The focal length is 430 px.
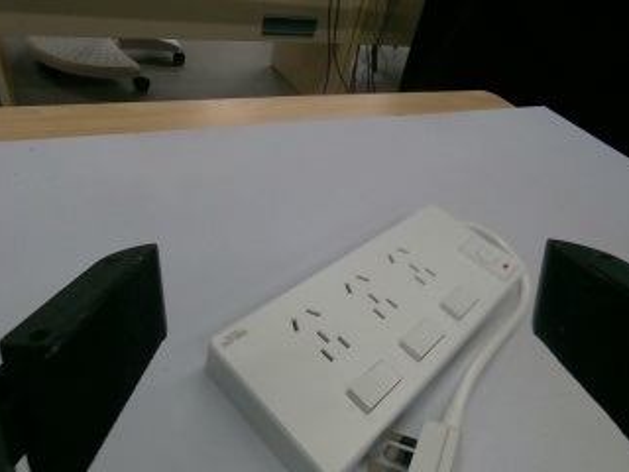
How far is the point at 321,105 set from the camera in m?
0.535

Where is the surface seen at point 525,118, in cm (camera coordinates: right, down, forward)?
(29.7, -16.5, 60.4)

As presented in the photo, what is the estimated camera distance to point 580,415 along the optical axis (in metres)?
0.251

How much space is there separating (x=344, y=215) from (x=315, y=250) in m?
0.054

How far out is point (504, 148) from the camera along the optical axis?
0.516 m

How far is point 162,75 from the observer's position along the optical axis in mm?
1783

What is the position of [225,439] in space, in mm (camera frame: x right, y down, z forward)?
(-42, 96, 199)

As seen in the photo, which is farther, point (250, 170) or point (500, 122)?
point (500, 122)

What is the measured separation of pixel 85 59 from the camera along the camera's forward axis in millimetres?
1535

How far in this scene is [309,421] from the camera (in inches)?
7.41

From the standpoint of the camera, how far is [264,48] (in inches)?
89.84

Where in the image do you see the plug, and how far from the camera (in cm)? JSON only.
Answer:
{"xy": [409, 453], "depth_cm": 19.7}

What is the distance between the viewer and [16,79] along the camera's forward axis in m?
1.534

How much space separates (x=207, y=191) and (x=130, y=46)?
1.852m

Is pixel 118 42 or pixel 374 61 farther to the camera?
pixel 374 61

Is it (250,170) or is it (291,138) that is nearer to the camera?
(250,170)

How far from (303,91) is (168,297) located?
1.740 m

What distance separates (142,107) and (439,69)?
127.0 centimetres
